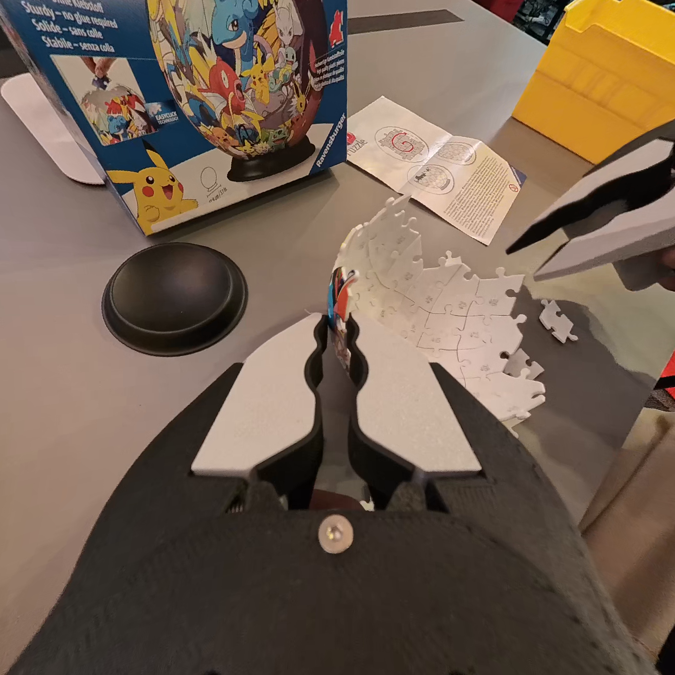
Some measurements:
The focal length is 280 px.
Tell me if the point at (283, 86) is nearer to the camera than 100 mm. Answer in JSON. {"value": false}
Is the camera closer to the point at (12, 199) than to the point at (412, 62)? Answer in JSON. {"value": true}
How far into the scene is the point at (544, 251), counting from the camera? Report lengths in mm. Answer in JSON. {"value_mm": 286}
what is distance of the point at (174, 143) to the camera
Report lengths in mm. Answer in JSON. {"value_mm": 179}
